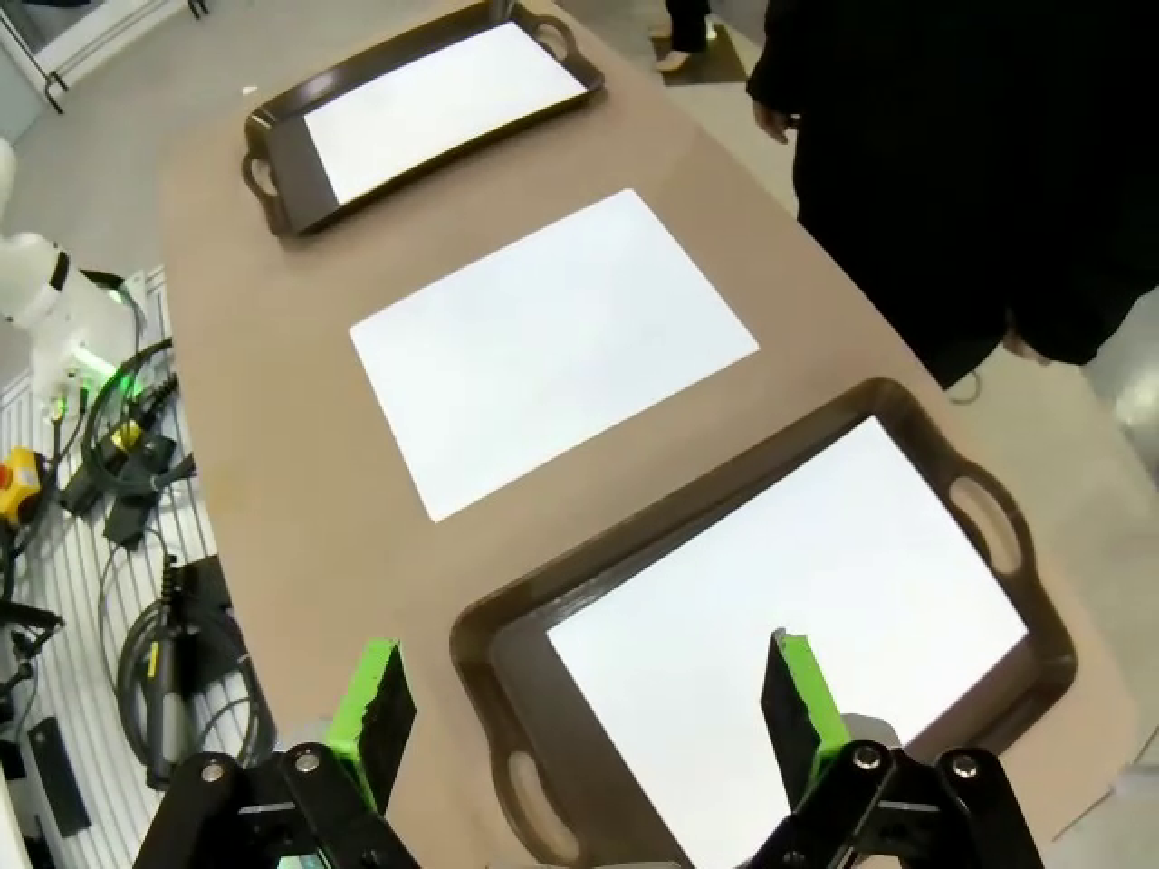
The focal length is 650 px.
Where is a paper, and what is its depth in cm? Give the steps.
Pixel: (565, 334)
Opposite edges: (390, 427), (692, 264)
Apparent size = sqrt((692 - 390)**2 + (427 - 264)**2) = 343 px
True size ~ 29.3 cm
Depth = focal length * true size / apparent size = 650 * 29.3 / 343 = 55.5 cm
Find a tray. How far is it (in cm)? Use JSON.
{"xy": [533, 710], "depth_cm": 42.3}
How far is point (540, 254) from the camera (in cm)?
57.3
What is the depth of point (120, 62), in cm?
255.1
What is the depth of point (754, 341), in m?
0.518
